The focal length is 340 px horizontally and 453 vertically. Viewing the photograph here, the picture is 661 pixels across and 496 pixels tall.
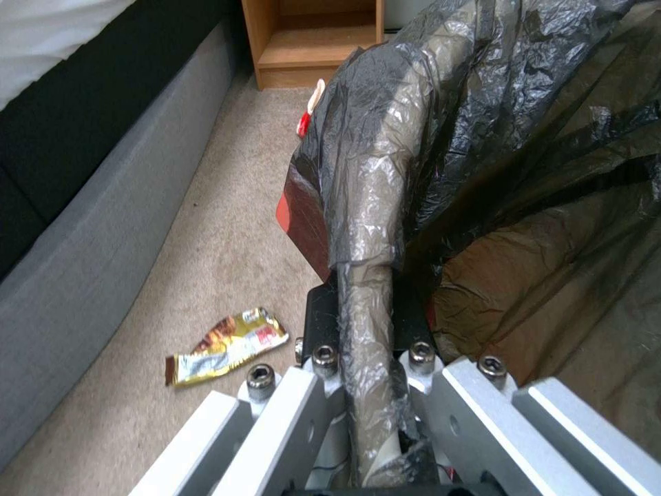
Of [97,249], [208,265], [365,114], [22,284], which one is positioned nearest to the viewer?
[365,114]

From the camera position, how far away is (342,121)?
0.444ft

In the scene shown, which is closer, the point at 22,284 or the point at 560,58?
the point at 560,58

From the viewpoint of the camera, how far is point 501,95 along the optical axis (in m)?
0.13

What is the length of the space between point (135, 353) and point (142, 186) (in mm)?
240

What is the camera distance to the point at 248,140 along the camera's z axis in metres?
0.91

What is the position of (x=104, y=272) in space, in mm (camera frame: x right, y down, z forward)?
(-389, 28, 577)

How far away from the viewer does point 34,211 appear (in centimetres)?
47.4

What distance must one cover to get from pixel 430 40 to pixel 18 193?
55.4 centimetres

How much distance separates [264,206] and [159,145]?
0.770 feet

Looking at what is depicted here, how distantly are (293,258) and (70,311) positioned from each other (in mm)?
375

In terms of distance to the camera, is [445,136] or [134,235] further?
[134,235]

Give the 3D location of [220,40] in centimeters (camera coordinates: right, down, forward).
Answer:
(-31.6, -45.8, 97.1)

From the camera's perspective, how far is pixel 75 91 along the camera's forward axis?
49.9cm

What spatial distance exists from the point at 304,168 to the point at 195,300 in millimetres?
542

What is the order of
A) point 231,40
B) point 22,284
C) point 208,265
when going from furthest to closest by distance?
point 231,40, point 208,265, point 22,284

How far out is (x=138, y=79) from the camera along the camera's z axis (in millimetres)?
638

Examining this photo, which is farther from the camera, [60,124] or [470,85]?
[60,124]

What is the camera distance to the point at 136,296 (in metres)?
0.66

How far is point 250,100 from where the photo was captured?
3.335ft

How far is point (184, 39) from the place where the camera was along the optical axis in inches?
30.24

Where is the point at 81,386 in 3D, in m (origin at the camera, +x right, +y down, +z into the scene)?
(-0.418, 0.172, 0.561)

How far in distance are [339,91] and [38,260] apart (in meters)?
0.55
